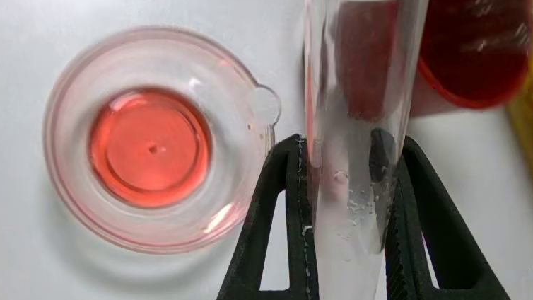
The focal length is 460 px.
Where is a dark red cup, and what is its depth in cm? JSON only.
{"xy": [475, 14], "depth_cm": 22.5}
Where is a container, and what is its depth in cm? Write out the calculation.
Position in the image: (157, 138)
Edge pixels: (112, 242), (196, 33)
Span in pixels = √((196 − 112)² + (242 − 33)²) = 225 px
True span ≈ 10.5 cm
Distance = focal length × true span / span in pixels = 460 × 10.5 / 225 = 21.5 cm
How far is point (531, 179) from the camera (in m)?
0.350
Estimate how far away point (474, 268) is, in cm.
12.9
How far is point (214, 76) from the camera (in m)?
0.229
